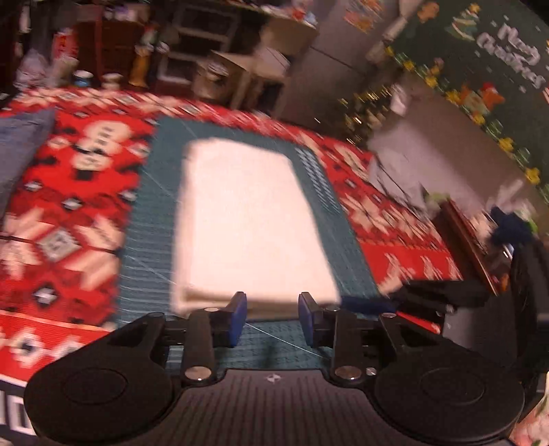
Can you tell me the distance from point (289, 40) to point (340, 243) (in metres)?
1.123

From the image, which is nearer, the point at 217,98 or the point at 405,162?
the point at 405,162

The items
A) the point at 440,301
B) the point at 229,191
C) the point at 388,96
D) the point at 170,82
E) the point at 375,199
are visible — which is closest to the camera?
the point at 440,301

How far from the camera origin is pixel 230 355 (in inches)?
7.74

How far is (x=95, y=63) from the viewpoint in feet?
3.667

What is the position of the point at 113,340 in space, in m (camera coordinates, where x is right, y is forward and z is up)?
(-0.056, 0.070, -0.035)

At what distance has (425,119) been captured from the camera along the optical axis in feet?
3.979

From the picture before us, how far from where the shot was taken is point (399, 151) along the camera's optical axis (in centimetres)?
142.7

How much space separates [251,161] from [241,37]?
6.099ft

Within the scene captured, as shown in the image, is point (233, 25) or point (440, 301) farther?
point (233, 25)

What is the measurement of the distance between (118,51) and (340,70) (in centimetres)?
158.3

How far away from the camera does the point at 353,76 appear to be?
1544 millimetres

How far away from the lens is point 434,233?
1.738 feet

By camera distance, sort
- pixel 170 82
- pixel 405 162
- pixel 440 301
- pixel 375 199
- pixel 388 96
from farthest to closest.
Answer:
pixel 170 82 > pixel 388 96 > pixel 405 162 > pixel 375 199 > pixel 440 301

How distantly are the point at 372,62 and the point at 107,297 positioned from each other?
6.169 feet

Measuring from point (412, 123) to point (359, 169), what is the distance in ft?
3.841

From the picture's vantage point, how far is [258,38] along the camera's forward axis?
1.392m

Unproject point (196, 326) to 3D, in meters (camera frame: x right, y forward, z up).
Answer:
(-0.029, 0.087, -0.032)

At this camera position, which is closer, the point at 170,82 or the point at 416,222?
the point at 416,222

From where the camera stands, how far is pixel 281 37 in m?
0.903

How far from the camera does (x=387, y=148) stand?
4.991 ft

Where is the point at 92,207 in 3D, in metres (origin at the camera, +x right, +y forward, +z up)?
(-0.193, 0.220, 0.035)

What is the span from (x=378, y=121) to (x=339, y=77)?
44.1 centimetres
